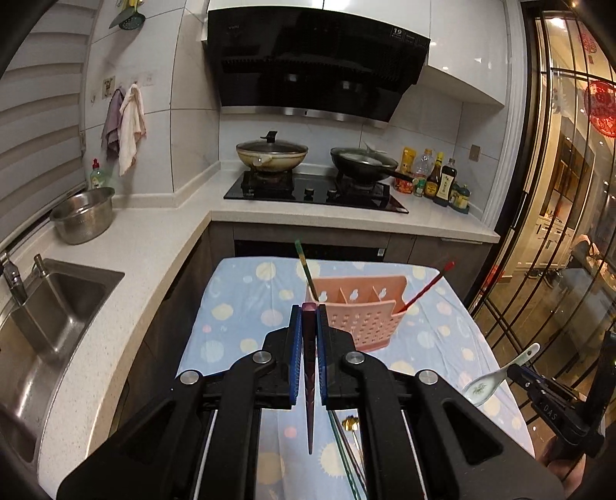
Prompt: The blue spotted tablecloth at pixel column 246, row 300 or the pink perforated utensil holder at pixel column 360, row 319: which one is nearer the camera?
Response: pink perforated utensil holder

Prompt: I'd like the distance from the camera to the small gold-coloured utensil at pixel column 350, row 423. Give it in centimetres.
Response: 29.1

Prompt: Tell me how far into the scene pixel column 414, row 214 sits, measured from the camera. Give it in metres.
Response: 0.951

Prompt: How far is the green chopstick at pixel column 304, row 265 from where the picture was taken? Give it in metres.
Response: 0.343

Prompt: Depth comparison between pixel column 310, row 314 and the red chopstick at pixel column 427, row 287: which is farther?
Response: red chopstick at pixel column 427, row 287

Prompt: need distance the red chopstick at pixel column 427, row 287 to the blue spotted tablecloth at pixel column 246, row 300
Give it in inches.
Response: 14.7

